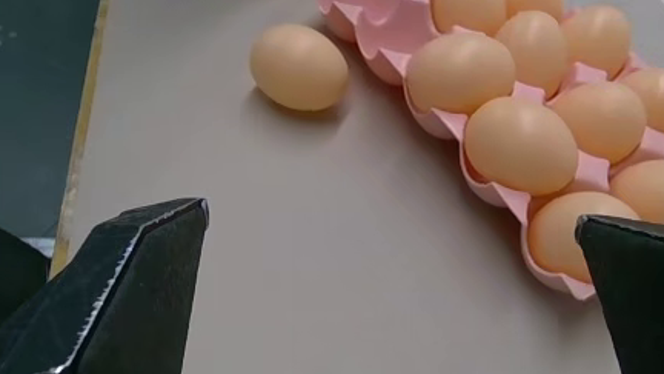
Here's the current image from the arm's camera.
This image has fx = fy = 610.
the egg seen at (520, 145) - width: 47 mm
